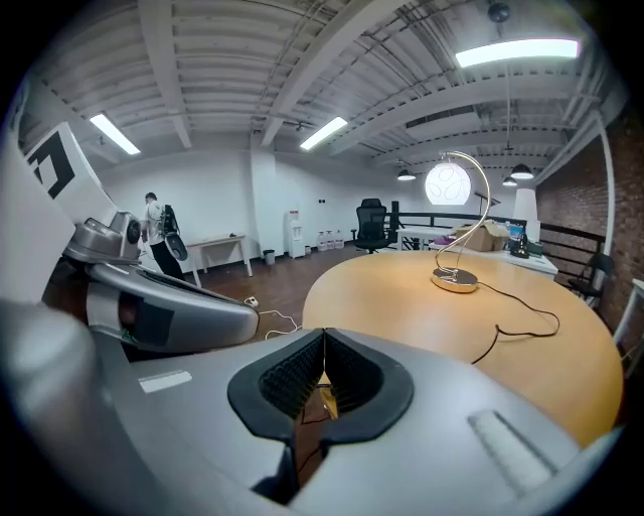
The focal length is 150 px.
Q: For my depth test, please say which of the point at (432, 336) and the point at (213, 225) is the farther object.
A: The point at (213, 225).
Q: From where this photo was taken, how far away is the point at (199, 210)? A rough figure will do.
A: 2.6m.
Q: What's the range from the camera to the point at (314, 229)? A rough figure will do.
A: 4.1m.
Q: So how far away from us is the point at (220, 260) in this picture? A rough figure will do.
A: 3.1m.
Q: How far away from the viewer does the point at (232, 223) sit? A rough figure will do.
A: 3.1m.
